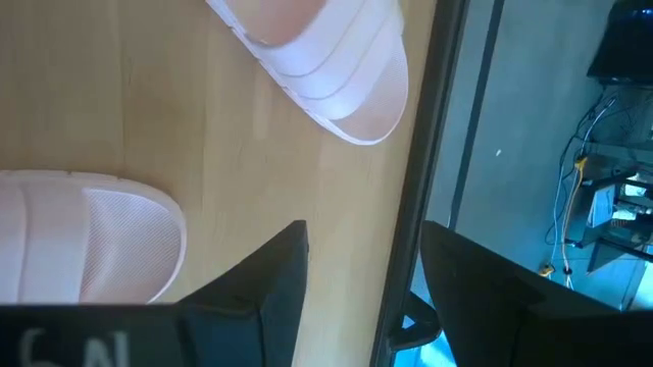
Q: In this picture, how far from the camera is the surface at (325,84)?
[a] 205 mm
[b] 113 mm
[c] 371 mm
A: a
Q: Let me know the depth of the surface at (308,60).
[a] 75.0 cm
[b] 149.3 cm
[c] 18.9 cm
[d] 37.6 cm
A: c
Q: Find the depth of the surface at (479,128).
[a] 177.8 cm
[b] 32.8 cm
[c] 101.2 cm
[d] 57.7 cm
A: a
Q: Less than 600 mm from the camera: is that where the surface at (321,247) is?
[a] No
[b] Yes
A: b
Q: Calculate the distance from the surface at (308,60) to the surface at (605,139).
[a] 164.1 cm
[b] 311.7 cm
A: b
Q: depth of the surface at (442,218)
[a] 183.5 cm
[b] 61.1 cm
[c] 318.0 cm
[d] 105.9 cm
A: a
